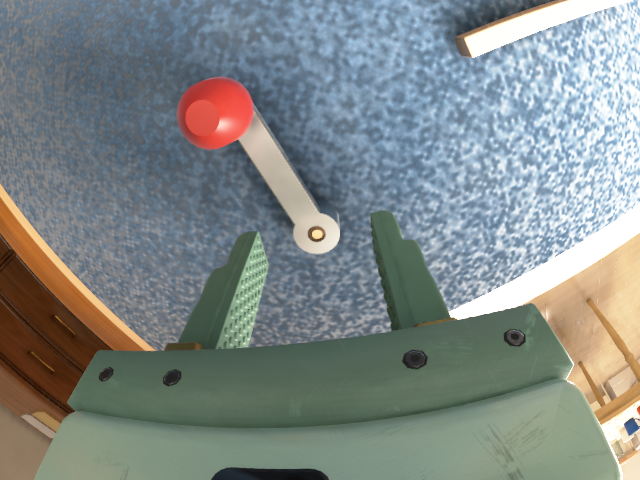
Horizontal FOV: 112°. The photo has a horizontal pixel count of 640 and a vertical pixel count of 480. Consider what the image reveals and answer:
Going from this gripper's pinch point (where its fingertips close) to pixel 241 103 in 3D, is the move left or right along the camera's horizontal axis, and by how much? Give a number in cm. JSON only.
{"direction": "left", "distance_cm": 2.4}

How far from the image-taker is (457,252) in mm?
182

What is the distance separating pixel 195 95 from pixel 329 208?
8.5cm

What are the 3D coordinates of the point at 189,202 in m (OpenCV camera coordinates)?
(-0.069, -0.020, 0.163)

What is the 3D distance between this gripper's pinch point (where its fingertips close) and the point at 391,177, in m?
0.048

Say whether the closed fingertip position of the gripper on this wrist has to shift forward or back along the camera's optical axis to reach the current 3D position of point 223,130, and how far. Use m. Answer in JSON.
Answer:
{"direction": "back", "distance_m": 0.054}

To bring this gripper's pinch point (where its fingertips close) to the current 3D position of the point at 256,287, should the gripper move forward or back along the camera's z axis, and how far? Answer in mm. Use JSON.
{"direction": "back", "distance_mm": 20}

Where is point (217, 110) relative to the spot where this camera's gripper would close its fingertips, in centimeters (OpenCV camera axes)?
(-3.1, -4.0, -5.9)

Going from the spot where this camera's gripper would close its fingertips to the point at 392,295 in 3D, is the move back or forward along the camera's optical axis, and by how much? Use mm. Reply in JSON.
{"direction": "back", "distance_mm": 59}

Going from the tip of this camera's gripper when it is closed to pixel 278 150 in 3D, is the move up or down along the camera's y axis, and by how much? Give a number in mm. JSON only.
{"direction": "up", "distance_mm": 38}

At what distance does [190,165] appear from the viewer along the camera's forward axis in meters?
0.152

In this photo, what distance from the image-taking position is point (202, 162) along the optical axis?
0.151 m

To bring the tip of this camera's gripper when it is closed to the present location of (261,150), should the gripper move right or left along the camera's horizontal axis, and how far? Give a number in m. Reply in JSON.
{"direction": "left", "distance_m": 0.024}

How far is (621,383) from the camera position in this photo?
2.114 metres

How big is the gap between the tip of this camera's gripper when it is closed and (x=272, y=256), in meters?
0.040

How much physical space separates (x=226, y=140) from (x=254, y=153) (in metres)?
0.034

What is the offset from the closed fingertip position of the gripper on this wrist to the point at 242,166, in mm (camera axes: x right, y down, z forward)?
(-36, -36, 1)

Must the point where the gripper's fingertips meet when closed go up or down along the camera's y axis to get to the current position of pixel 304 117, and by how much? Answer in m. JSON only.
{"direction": "up", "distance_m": 0.055}

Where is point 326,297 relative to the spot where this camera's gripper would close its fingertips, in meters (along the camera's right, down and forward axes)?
(0.005, 0.035, 0.046)
